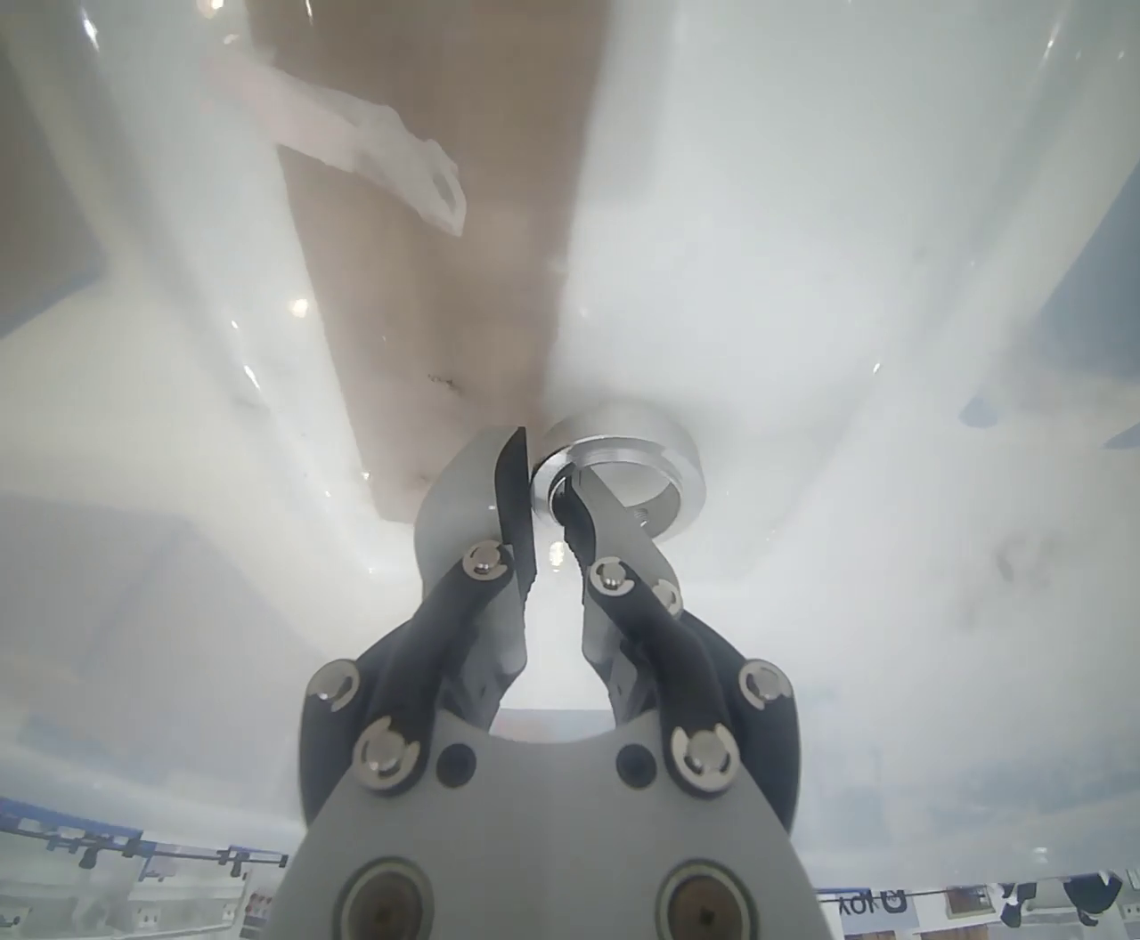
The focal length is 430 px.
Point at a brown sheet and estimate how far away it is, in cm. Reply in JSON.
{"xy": [445, 267], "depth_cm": 9.9}
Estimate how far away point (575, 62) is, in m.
0.07
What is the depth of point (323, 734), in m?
0.07
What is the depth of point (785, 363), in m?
0.11
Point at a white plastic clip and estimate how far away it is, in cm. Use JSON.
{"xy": [392, 170], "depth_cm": 8.5}
